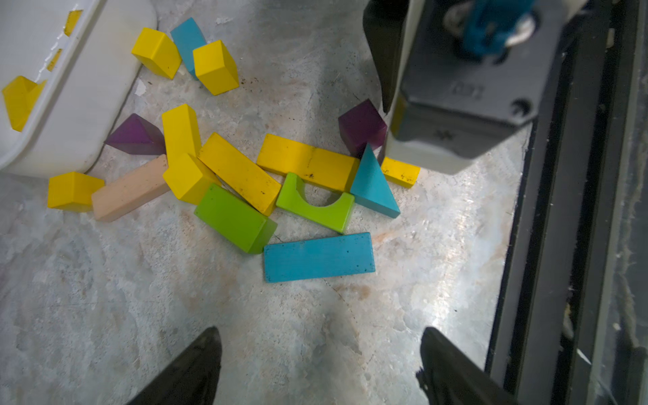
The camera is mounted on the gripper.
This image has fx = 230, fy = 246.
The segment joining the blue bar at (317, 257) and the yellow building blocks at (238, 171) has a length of 10.2 cm.
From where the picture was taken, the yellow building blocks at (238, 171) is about 20.7 cm away.
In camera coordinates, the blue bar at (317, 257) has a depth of 18.5 cm.
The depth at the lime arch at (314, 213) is 17.7 cm.
